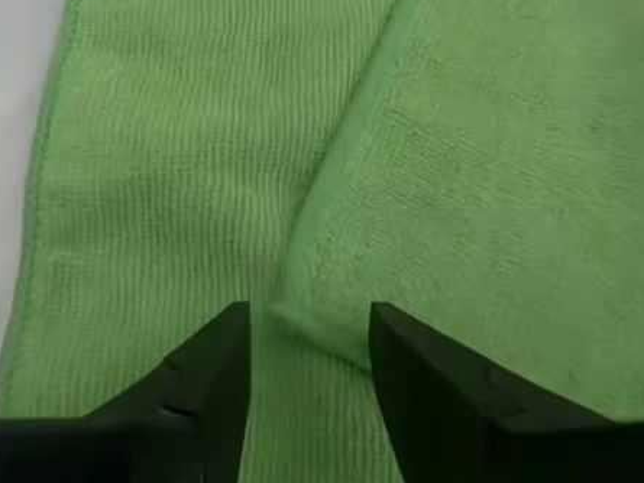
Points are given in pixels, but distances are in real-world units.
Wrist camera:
[request] how far is it point (508, 258) to point (191, 64)
[reply] ~4.2 inches
[request] depth of point (353, 187)
[reply] ~5.2 inches
[request] How far does point (203, 288) lie from the point of view of this shot?
[reply] ~4.6 inches
